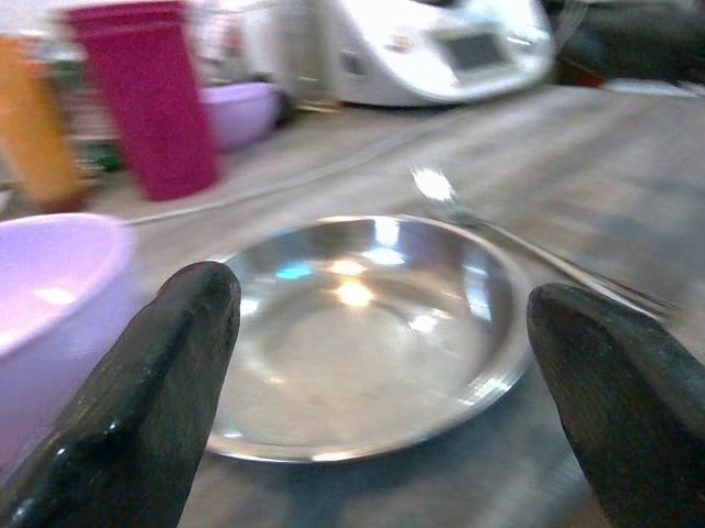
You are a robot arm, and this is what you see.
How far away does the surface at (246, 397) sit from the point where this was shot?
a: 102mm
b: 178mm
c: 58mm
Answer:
b
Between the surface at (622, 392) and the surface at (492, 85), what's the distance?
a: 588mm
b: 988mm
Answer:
a
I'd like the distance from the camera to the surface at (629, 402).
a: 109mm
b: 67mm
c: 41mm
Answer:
b
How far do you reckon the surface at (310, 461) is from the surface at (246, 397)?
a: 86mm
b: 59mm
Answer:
b
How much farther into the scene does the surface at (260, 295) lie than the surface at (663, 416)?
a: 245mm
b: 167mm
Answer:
b
